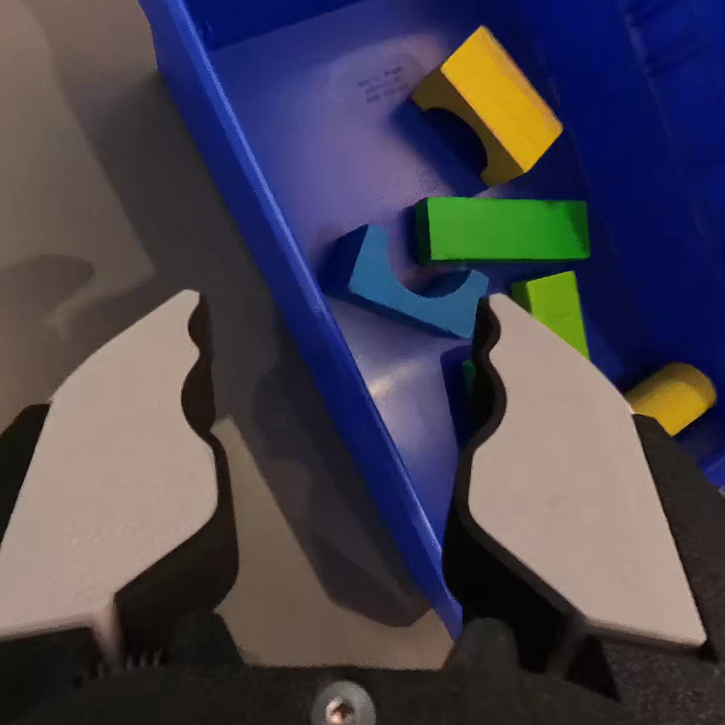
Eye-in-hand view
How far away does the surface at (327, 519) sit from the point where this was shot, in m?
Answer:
0.255
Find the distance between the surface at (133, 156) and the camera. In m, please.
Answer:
0.215
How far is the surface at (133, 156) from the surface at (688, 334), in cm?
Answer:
28.0
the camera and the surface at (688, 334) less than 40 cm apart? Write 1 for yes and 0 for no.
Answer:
1
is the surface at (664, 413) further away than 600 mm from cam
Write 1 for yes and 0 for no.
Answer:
0
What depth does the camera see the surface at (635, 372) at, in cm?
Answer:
31.0
